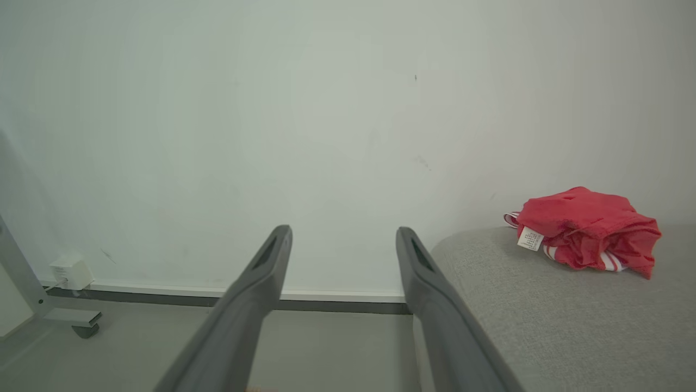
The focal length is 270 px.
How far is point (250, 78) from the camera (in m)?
0.539
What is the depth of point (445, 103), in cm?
52.0
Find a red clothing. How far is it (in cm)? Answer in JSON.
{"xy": [588, 222], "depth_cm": 30.0}
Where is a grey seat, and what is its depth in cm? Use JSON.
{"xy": [590, 330], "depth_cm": 25.5}
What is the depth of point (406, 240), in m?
0.100
